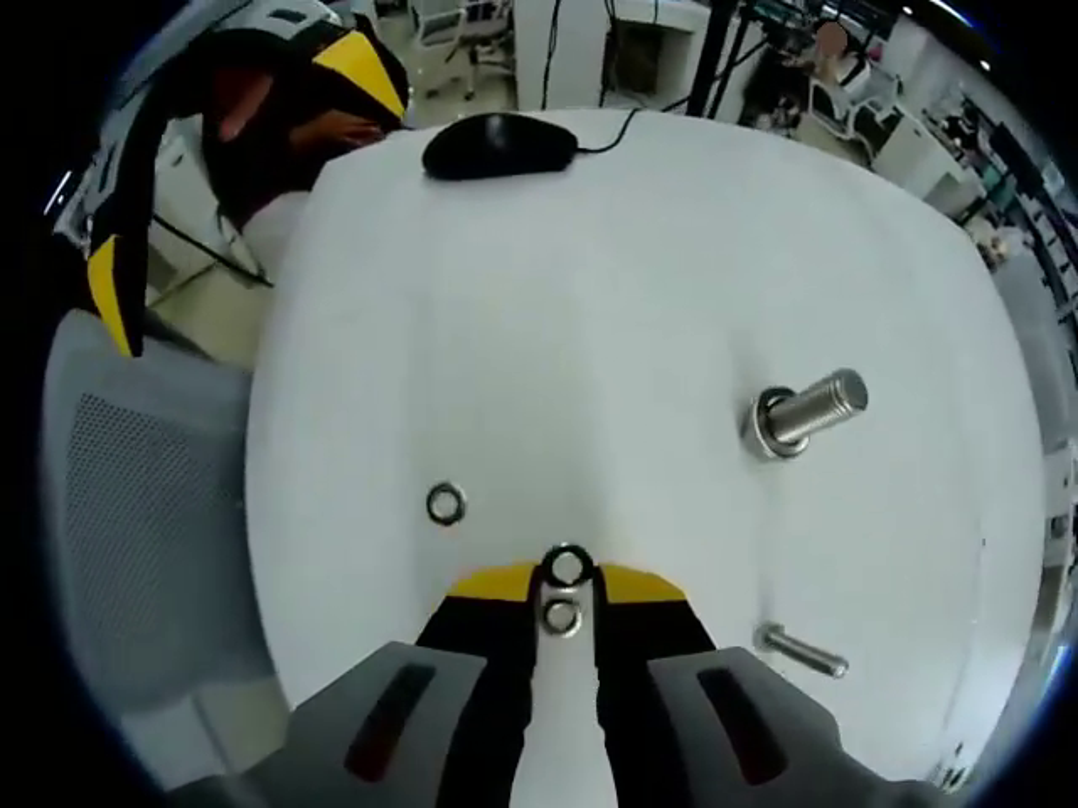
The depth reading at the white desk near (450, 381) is 6.4 in.
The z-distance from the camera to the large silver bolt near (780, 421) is 5.1 in.
